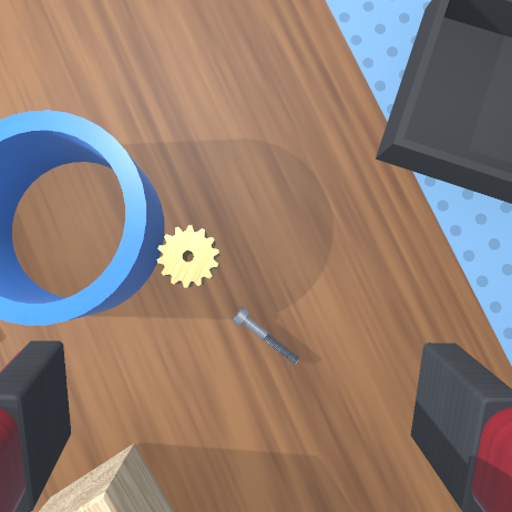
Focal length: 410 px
[INFO] the gear approach-axis distance ahead of gripper: 0.10 m
[INFO] offset from gripper axis to the tray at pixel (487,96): 0.14 m to the right / 0.08 m up
[INFO] required fingertip move to reach the spot at pixel (84,223): 0.08 m to the left / 0.02 m up / 0.13 m forward
[INFO] the bolt at (264,335) lateral side relative to the gripper: right
[INFO] the spot at pixel (207,305) side-to-side offset from the fingertips: 0.01 m to the left
